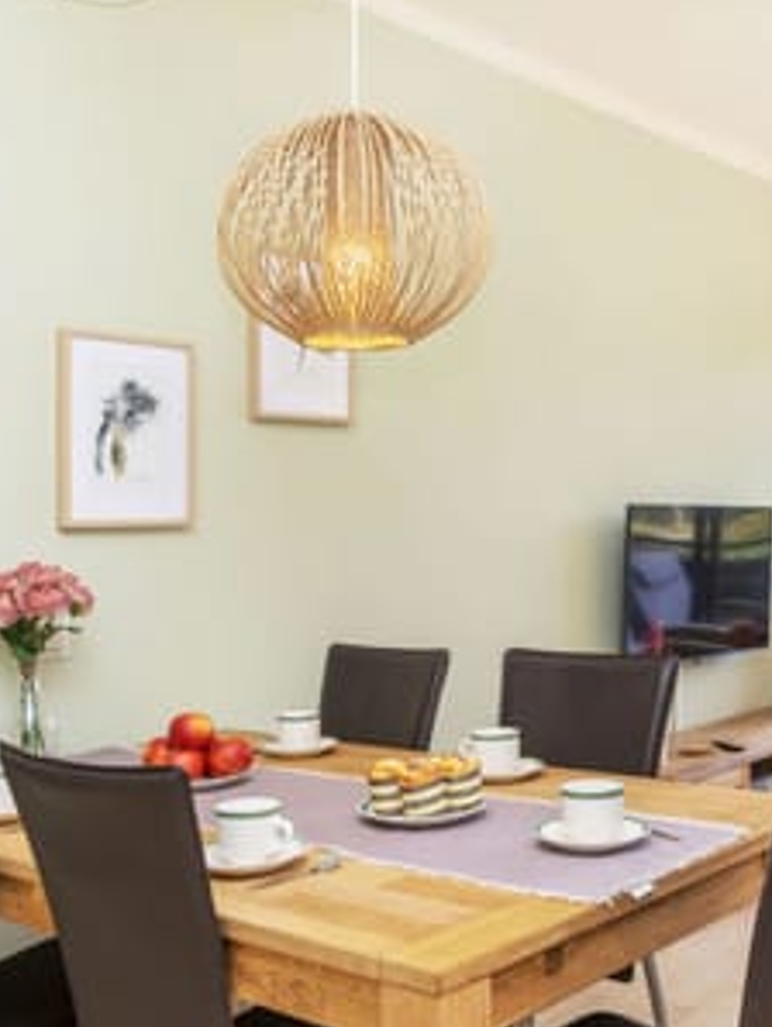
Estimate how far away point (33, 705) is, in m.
2.40
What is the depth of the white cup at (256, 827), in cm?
171.9
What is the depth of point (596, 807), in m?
1.79
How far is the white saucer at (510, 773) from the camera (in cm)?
232.2
